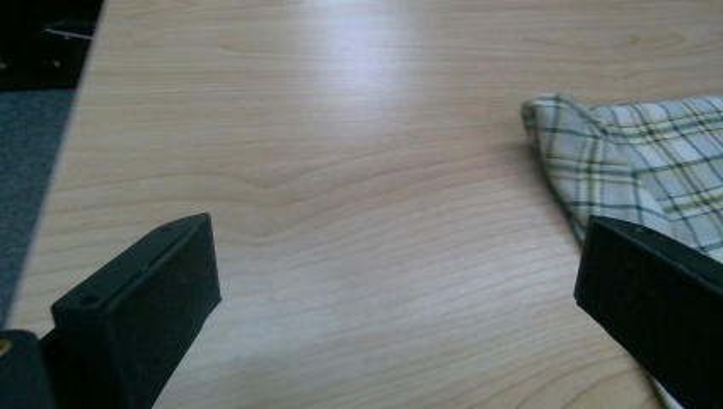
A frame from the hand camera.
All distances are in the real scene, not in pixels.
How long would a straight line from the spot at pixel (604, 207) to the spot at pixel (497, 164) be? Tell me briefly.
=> About 0.052 meters, straight-line.
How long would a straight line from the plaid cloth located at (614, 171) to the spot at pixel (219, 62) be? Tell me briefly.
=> About 0.219 meters, straight-line.
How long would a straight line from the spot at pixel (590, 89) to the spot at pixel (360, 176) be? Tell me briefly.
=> About 0.172 meters, straight-line.
